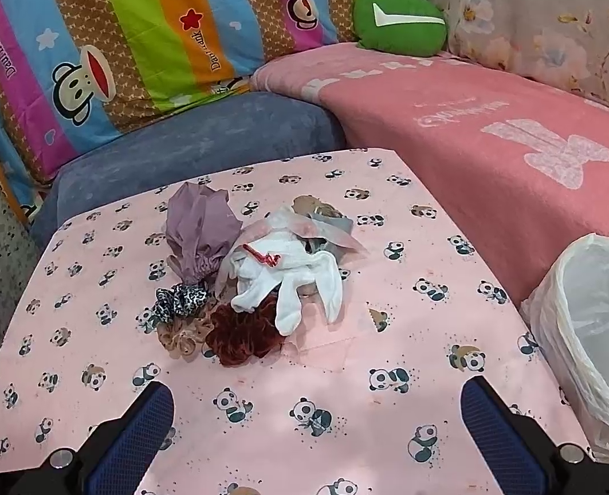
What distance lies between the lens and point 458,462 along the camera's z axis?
0.704 feet

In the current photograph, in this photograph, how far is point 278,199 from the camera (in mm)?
514

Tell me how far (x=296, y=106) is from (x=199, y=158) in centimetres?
31.2

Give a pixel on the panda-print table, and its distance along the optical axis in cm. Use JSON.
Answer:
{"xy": [310, 450], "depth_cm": 24.3}

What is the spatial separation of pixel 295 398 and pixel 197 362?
105 mm

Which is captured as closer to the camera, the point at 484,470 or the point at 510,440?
the point at 510,440

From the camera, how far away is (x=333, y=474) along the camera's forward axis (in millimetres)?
225

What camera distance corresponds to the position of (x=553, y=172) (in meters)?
0.433

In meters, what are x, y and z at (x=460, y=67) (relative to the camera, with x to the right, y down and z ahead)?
(0.487, -0.588, 0.943)

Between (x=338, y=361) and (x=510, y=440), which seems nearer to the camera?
(x=510, y=440)

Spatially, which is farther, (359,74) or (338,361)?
(359,74)

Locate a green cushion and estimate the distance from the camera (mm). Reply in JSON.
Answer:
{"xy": [399, 20], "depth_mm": 1064}

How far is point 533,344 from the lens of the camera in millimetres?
280

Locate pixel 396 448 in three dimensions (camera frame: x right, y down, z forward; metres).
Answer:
(0.071, 0.154, 0.234)

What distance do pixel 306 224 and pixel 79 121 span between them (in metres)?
0.847

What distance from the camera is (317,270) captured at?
0.338m

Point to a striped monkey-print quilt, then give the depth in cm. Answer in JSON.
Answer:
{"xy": [110, 20], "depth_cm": 69.5}

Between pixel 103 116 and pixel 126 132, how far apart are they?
95 mm

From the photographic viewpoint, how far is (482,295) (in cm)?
33.6

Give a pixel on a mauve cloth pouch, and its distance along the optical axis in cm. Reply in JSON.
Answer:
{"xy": [199, 232], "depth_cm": 35.4}

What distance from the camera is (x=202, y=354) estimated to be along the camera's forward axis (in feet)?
1.074
